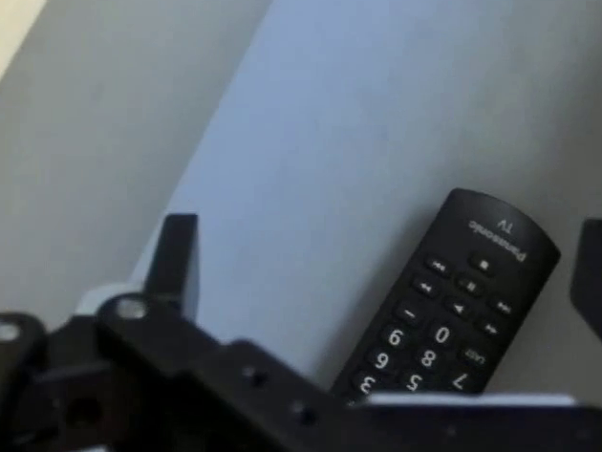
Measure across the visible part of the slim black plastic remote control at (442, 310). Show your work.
Physical size ~ 4.8 cm
Endpoints: (395, 281), (506, 350)
Apparent size = sqrt((506 - 395)**2 + (350 - 281)**2) = 131 px
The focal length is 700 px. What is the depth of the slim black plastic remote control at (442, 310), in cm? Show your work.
Depth = focal length * physical size / apparent size = 700 * 4.8 / 131 = 25.6 cm
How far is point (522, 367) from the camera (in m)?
0.292
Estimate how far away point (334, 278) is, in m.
0.301
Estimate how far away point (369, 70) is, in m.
0.318
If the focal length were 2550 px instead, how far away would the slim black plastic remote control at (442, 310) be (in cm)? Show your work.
Depth = focal length * physical size / apparent size = 2550 * 4.8 / 131 = 93.4 cm
